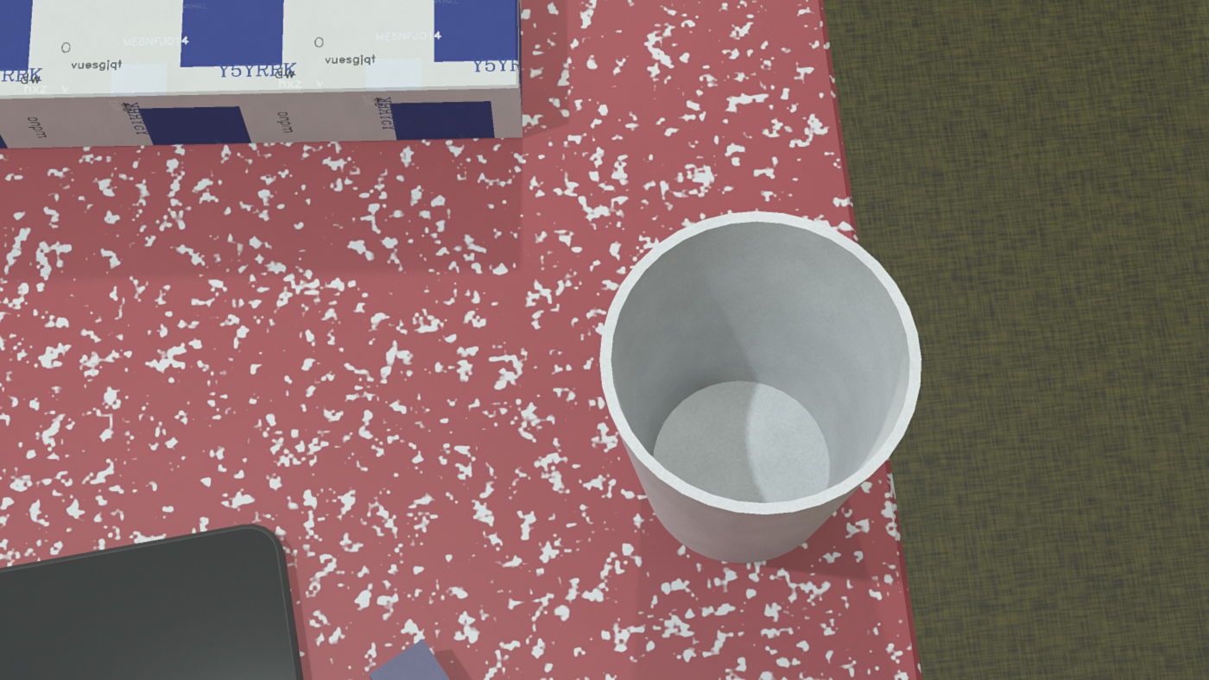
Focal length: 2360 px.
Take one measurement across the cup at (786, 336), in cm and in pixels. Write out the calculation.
Real size ≈ 8.8 cm
Edges: (640, 482), (869, 254)
Size in pixels = √((869 - 640)² + (482 - 254)²) = 323 px
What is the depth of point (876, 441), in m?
0.648
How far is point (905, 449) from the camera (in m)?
1.694
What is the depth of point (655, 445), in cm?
72.0
